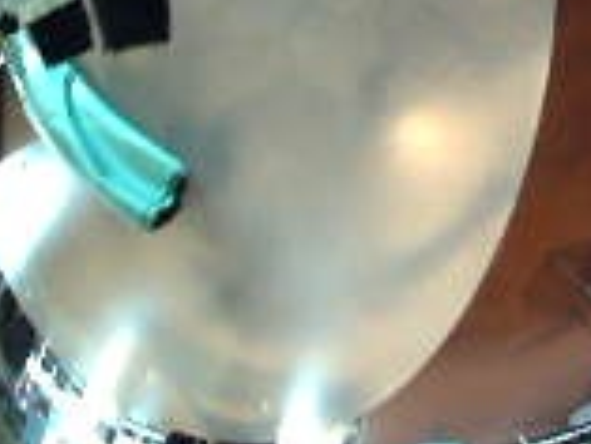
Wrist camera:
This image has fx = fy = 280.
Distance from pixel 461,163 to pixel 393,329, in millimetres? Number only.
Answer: 115
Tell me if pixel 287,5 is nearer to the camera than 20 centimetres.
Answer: yes
